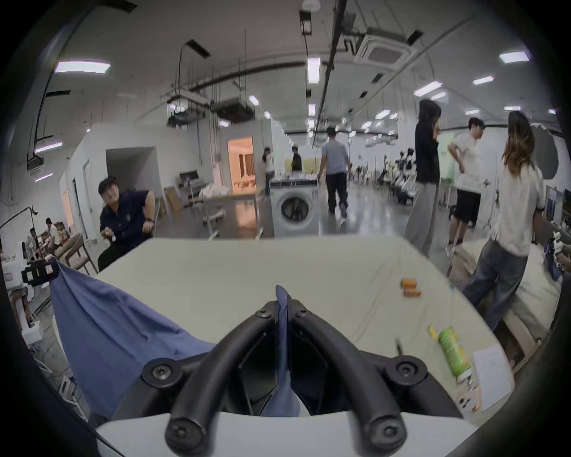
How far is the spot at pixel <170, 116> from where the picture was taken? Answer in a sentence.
The spot at pixel <170, 116> sits 4.433 m from the camera.
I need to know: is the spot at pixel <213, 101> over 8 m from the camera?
nope
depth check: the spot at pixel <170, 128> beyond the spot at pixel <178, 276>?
yep
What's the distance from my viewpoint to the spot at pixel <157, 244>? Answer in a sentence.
The range from the camera to the spot at pixel <157, 244> is 1.091 m.
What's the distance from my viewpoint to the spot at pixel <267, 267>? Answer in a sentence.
The camera sees the spot at pixel <267, 267> at a depth of 0.782 m.
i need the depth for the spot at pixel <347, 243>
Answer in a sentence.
As far as I can tell, the spot at pixel <347, 243> is 0.934 m from the camera.
